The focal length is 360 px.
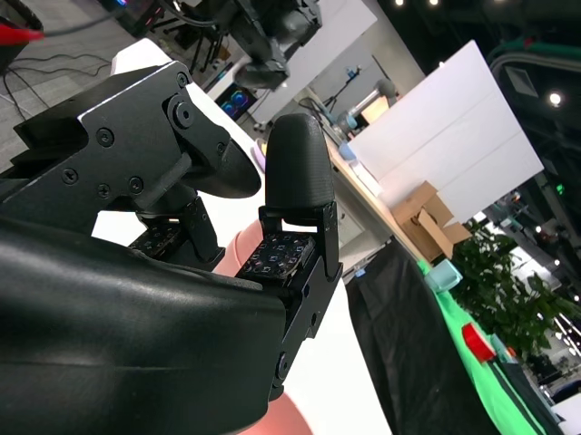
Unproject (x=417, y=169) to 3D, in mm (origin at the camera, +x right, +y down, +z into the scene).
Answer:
(788, -317, 2270)

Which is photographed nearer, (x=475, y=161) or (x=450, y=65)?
(x=450, y=65)

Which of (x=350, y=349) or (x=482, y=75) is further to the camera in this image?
(x=482, y=75)

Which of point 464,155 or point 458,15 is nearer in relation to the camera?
point 464,155

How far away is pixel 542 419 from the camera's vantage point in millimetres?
1046

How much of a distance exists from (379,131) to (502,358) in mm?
1413

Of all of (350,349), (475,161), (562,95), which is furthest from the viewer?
(562,95)

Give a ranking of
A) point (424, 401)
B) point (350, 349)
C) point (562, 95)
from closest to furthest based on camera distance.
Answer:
point (350, 349) < point (424, 401) < point (562, 95)

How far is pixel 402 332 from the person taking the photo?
1017 mm

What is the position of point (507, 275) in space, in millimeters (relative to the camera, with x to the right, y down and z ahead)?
(2169, 562, 3598)

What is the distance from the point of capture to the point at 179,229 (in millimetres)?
126

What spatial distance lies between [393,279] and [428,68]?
3825 millimetres

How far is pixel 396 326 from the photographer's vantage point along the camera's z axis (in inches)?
40.94

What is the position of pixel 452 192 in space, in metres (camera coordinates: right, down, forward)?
(1.048, -0.179, 2.345)

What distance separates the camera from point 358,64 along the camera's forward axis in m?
3.605

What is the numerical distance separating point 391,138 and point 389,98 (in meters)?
0.459

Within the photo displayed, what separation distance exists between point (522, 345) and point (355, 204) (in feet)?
8.911

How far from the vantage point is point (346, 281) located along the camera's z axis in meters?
1.266

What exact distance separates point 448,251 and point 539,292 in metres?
1.863

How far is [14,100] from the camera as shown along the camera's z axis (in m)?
1.247

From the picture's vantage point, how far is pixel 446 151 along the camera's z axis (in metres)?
2.236

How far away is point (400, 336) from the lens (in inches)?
39.75

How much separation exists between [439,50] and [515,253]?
2.523 m
